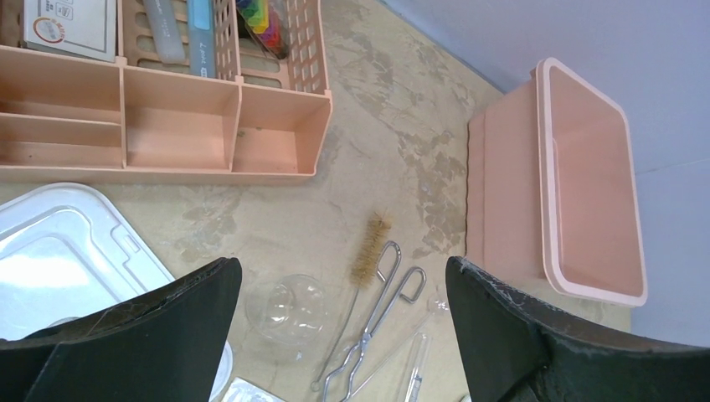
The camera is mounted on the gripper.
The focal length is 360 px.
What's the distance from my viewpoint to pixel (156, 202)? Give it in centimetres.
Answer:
Depth: 31.8 centimetres.
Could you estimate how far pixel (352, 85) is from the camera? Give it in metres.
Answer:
0.459 metres from the camera.
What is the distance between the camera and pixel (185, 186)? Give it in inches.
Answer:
13.1 inches or so.
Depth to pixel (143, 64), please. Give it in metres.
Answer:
0.332 metres.
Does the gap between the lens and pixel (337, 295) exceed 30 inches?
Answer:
No
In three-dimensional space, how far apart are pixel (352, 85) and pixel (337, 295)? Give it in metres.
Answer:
Best guess: 0.259 metres.
